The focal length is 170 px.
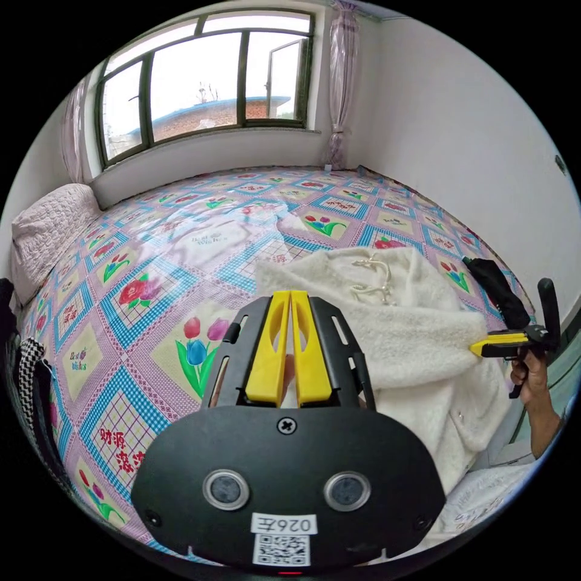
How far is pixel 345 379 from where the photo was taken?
6.7 centimetres

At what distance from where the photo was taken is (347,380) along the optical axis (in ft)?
0.216

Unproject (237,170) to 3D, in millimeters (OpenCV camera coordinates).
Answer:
(-480, -1065, 1174)

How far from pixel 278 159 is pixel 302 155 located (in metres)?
0.229

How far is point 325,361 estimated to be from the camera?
0.075 metres

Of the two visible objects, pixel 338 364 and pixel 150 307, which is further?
pixel 150 307

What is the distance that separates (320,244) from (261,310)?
1.308ft

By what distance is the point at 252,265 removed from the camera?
1.273ft

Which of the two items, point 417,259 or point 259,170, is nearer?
point 417,259

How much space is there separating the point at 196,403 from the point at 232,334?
20.3 cm

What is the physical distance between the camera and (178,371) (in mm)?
219

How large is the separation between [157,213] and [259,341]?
970mm

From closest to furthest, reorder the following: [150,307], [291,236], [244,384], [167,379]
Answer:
1. [244,384]
2. [167,379]
3. [150,307]
4. [291,236]

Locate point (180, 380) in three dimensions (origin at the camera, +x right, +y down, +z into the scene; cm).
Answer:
(-17.6, 13.2, 21.0)

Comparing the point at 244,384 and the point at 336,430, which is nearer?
the point at 336,430

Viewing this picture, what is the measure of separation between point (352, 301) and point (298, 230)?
0.302m

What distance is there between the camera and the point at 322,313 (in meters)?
0.100

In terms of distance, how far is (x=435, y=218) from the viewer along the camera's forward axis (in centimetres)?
79.3

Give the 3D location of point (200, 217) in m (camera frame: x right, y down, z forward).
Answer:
(-0.363, -0.303, 0.559)

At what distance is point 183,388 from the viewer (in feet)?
0.669

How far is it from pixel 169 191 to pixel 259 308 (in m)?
1.409

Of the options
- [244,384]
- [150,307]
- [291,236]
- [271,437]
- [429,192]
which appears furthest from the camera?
[429,192]

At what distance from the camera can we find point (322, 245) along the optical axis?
0.453 meters
